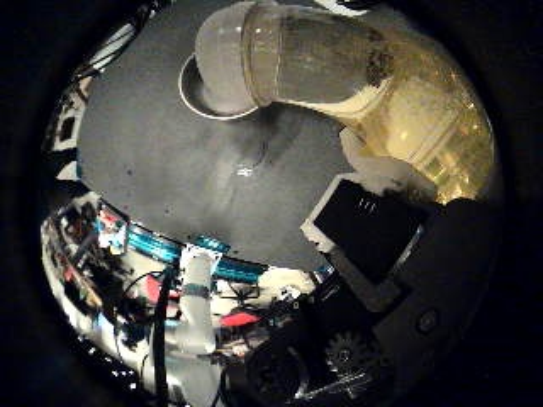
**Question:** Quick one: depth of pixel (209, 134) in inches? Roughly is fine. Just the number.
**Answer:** 9

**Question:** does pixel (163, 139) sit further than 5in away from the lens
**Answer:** Yes.

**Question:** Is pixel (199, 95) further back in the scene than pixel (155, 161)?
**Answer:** No.

